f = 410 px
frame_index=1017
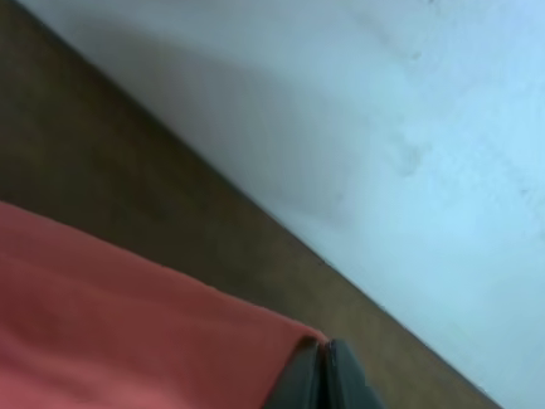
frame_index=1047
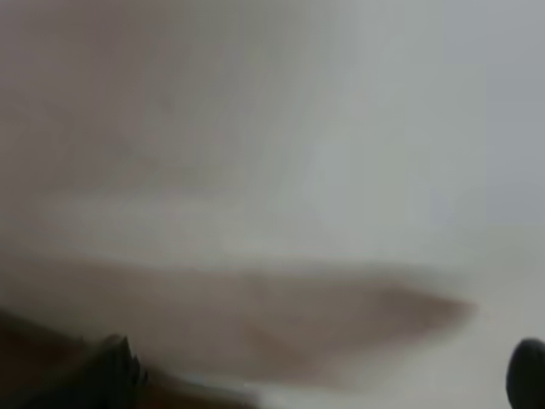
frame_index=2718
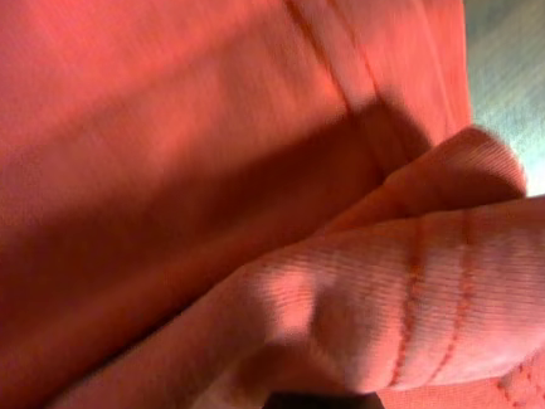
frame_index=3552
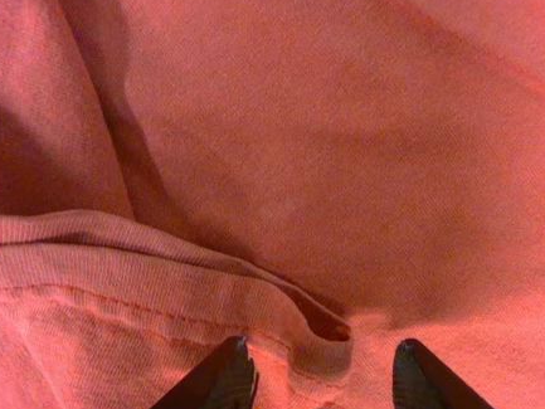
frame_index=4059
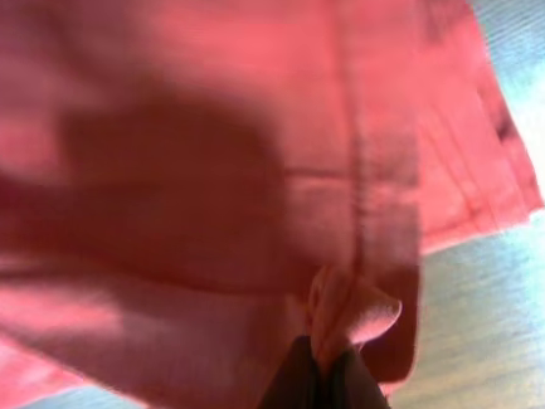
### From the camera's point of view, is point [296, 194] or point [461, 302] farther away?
point [461, 302]

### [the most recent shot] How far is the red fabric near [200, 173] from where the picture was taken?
around 16.3 centimeters

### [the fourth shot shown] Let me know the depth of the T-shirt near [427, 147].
around 10.4 centimeters

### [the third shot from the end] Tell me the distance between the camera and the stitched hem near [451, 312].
around 6.4 centimeters

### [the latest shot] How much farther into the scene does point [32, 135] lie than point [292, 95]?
around 2.3 centimeters

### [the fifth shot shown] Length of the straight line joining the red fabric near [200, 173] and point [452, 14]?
around 10.3 centimeters

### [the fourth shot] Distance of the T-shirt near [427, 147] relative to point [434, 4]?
around 3.8 centimeters

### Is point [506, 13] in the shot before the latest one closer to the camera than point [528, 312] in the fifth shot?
yes

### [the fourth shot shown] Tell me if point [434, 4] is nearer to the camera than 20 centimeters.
yes

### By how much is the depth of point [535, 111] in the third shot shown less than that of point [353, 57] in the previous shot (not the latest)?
2.3 centimeters

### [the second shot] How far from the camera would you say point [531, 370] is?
around 8.0 centimeters

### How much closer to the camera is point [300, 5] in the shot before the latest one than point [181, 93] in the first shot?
9.8 centimeters

